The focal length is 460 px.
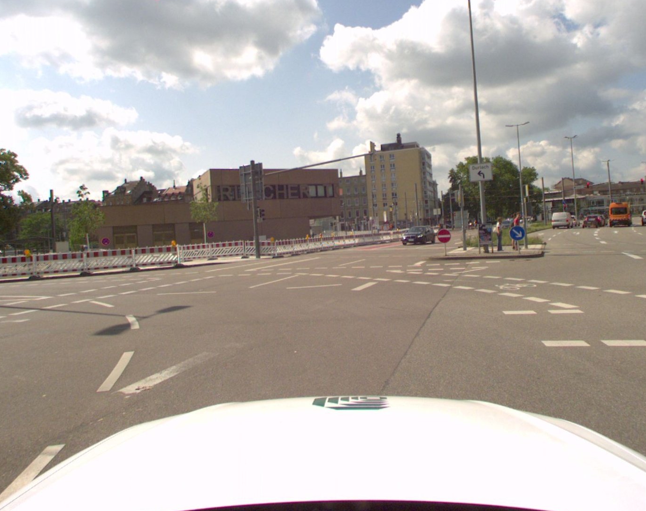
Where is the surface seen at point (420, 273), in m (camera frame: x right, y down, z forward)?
(3.06, 0.53, 14.09)

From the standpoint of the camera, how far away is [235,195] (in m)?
41.7

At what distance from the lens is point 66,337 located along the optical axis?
7.21 meters

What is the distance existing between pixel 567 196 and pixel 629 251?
185 feet

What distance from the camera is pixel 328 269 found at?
16.8m

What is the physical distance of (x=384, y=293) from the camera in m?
10.2

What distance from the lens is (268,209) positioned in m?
43.1

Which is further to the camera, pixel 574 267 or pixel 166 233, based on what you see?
pixel 166 233

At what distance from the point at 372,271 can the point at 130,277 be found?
1001 cm

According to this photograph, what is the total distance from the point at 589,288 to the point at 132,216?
3613 cm

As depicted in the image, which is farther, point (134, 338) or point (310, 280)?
point (310, 280)

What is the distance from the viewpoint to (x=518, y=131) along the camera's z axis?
17848mm

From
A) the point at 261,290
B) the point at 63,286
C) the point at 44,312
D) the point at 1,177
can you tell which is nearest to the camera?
the point at 44,312

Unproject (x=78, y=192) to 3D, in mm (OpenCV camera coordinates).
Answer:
(-16001, -4180, 30483)

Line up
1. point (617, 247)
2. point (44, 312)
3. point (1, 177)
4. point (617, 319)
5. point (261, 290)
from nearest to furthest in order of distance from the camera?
point (617, 319)
point (44, 312)
point (261, 290)
point (617, 247)
point (1, 177)

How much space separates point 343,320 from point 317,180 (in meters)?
38.6

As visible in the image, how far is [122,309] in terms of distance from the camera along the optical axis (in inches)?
386

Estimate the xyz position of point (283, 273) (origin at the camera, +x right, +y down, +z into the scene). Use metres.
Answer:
(-1.33, 0.59, 15.85)

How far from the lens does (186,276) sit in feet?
55.5

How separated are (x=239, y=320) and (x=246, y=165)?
924 inches

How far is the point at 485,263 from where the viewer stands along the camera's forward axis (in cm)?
1613

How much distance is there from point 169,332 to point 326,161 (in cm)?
2093

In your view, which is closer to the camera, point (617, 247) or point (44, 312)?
point (44, 312)
